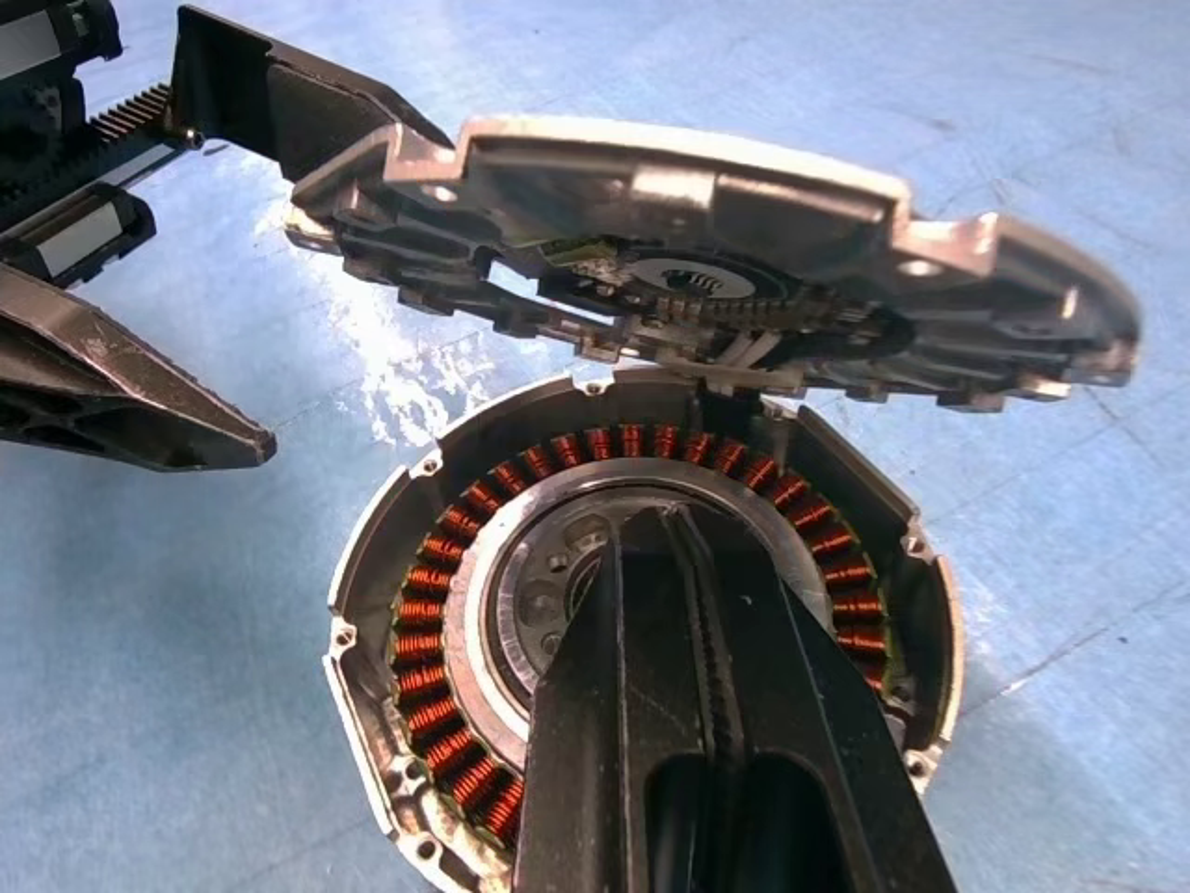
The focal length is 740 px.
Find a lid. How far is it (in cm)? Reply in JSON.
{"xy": [696, 213], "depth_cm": 5.4}
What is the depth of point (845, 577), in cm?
11.7
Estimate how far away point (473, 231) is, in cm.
7.0
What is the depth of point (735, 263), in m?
0.077
